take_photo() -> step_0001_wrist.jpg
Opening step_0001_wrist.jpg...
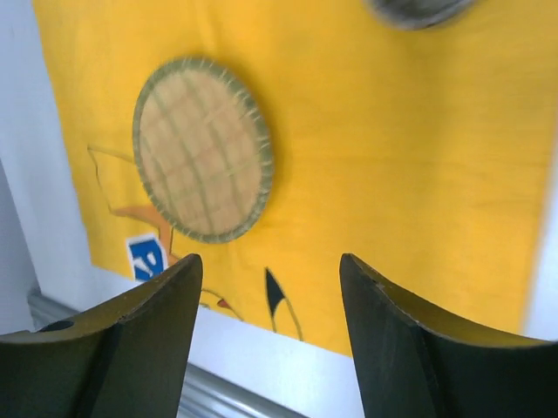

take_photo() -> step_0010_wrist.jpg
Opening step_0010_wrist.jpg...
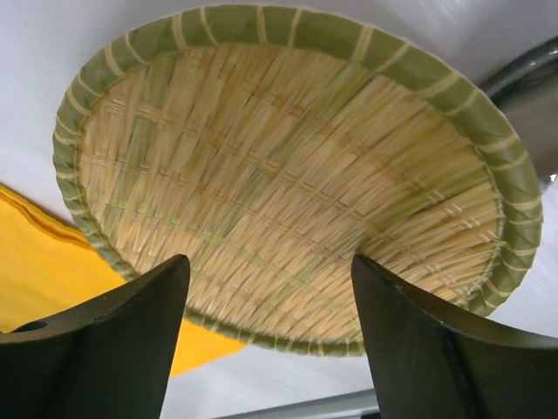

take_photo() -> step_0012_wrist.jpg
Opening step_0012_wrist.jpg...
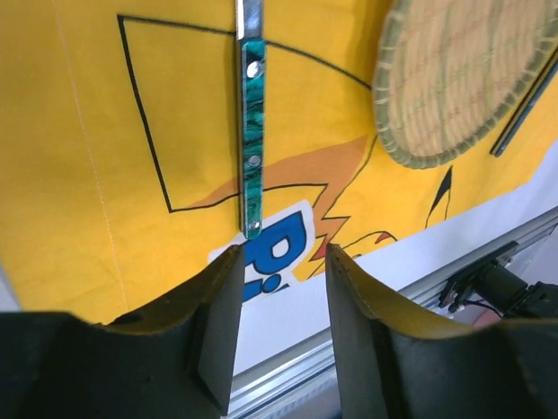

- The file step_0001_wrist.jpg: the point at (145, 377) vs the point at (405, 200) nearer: The point at (145, 377).
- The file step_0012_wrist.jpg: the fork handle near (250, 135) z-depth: 16.9 cm.
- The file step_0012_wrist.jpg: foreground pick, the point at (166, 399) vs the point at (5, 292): The point at (166, 399).
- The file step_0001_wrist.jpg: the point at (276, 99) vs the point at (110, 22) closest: The point at (276, 99).
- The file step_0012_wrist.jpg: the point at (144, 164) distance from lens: 15.4 cm.
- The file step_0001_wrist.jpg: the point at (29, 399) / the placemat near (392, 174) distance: 24.5 cm.
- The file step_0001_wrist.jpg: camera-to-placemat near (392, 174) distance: 25.5 cm.
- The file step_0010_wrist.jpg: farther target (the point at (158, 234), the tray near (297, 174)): The point at (158, 234).
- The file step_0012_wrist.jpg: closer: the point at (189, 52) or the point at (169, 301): The point at (169, 301).
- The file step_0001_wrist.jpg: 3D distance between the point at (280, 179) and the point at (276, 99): 6.8 cm.
